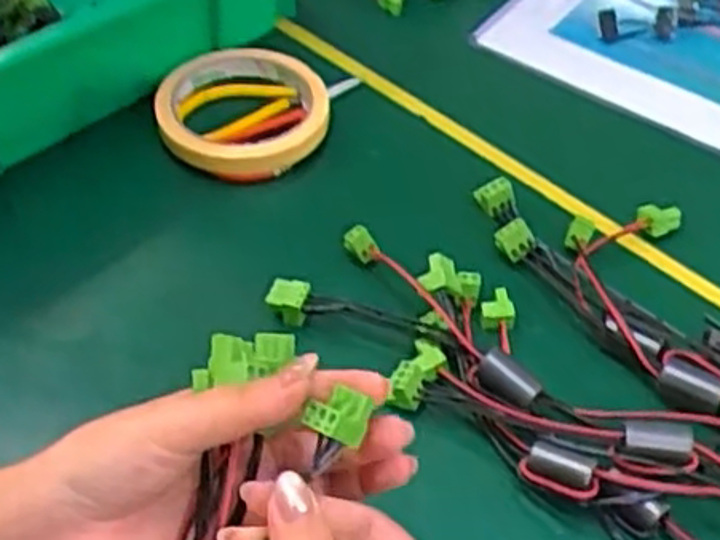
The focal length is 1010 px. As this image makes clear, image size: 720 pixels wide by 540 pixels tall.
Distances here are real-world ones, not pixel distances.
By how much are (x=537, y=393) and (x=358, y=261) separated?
0.412 feet

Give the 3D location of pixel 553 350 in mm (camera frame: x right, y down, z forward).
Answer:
(95, 40, 496)

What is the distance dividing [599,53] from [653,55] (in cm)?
3.8

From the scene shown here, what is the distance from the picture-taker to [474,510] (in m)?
0.43

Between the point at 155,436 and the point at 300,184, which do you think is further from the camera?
the point at 300,184

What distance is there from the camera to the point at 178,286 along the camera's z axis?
52.2 cm

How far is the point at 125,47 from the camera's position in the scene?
56.8 cm

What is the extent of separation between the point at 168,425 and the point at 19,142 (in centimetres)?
32.3

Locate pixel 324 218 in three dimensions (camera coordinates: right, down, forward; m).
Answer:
(-0.019, -0.028, 0.547)

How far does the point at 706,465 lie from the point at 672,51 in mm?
353

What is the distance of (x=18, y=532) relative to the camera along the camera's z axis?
33.7cm

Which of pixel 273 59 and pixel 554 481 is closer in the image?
pixel 554 481

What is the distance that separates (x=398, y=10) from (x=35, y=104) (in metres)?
0.26

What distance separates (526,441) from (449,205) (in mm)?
164

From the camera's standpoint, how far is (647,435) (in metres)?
0.43

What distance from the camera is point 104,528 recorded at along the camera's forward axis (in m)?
0.34

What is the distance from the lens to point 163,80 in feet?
1.89

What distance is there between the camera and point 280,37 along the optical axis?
652mm

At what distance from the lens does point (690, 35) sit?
676 millimetres

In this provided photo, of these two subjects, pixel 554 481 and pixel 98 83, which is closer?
pixel 554 481

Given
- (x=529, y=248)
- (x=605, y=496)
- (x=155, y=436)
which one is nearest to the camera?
(x=155, y=436)

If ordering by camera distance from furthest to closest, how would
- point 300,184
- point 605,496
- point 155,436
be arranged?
point 300,184, point 605,496, point 155,436

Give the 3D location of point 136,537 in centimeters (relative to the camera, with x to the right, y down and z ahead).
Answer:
(-7.5, 9.0, 34.3)
